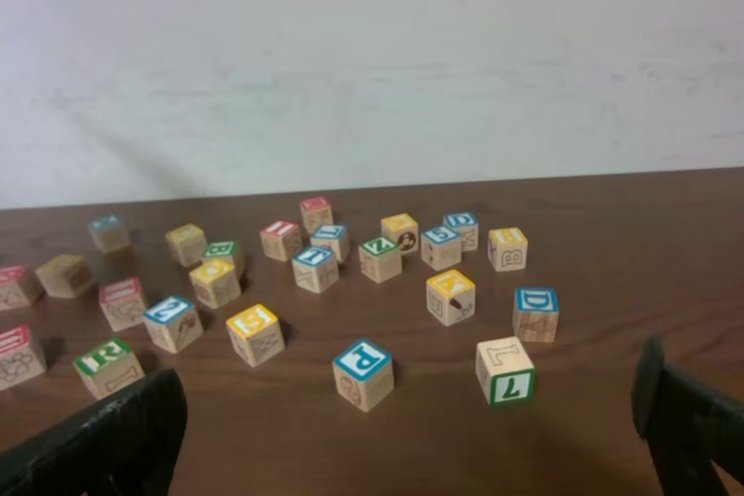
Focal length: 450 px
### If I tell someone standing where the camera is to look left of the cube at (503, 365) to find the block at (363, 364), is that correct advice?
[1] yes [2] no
[1]

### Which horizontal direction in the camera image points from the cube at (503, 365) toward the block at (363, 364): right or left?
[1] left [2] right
[1]

